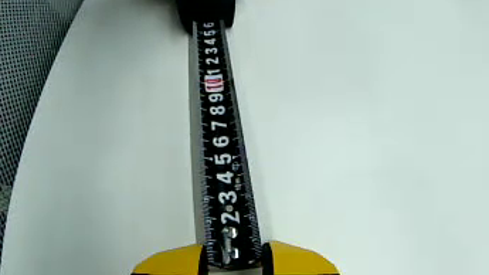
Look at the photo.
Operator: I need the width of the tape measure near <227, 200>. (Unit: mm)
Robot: 22
